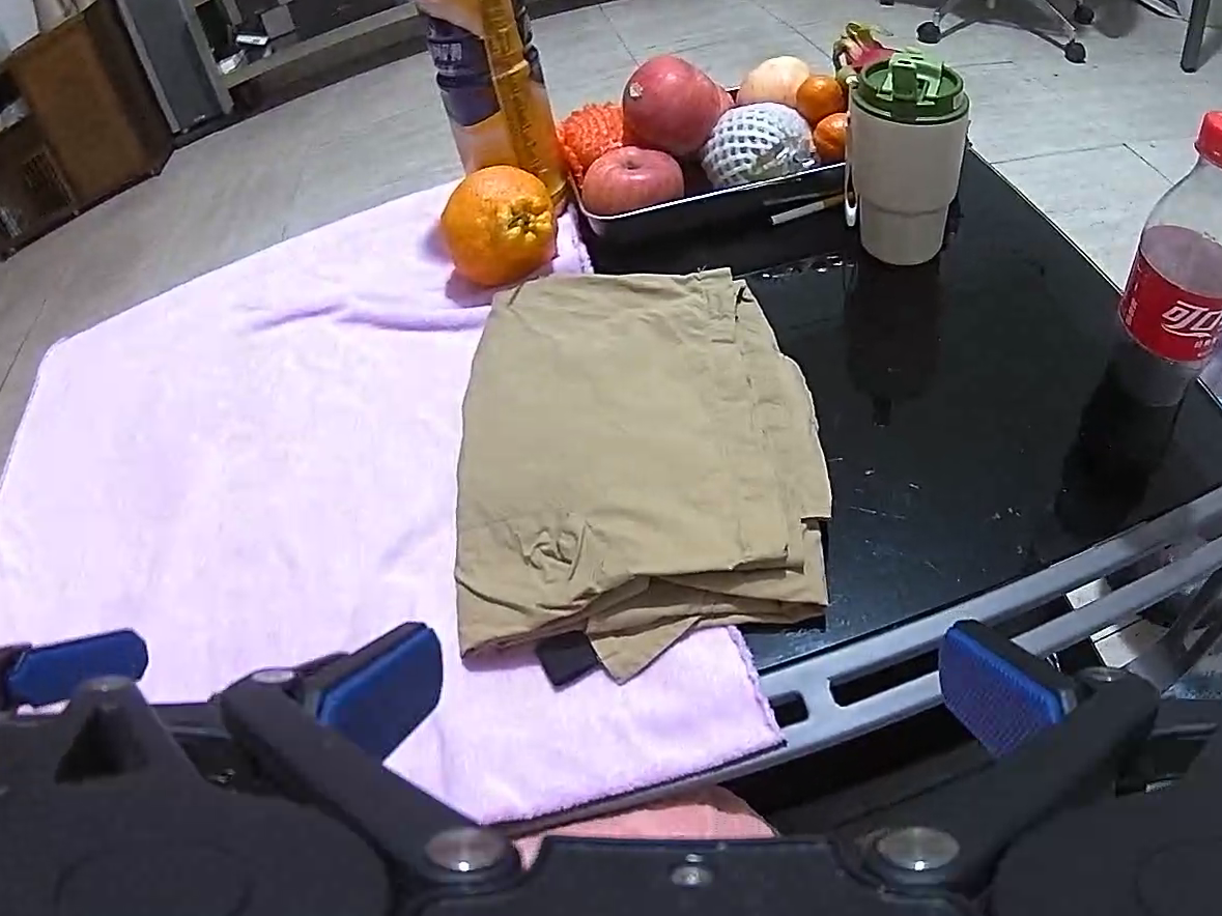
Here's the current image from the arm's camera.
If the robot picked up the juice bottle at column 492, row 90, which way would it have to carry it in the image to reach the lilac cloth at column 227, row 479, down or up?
down
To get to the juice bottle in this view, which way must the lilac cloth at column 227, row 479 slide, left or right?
right
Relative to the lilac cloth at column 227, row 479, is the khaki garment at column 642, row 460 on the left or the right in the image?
right
